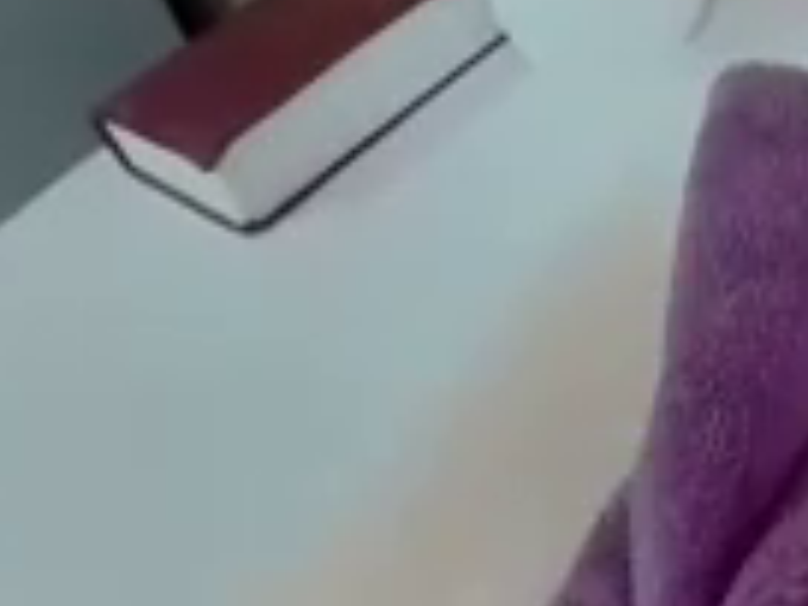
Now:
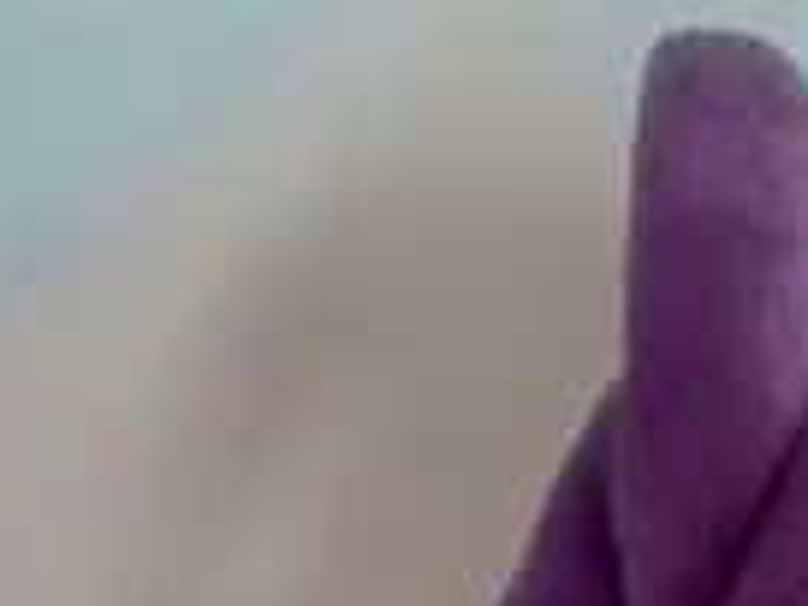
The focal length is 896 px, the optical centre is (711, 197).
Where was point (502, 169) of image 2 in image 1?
hidden
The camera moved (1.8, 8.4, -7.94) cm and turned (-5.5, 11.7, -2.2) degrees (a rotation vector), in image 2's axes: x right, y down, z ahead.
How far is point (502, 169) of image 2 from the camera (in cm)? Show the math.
Match in image 1: hidden, so can't triangulate
Estimated depth ≈ 29.6 cm
